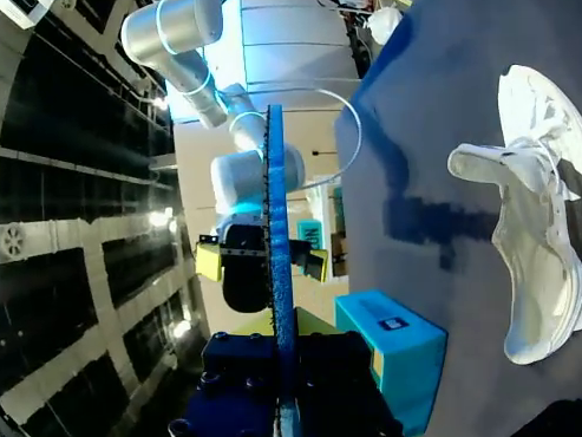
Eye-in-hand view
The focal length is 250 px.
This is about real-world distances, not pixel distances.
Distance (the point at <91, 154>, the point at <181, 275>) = 4.30 m.
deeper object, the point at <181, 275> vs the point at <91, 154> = The point at <181, 275>.
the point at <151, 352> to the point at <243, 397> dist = 6.77 m.
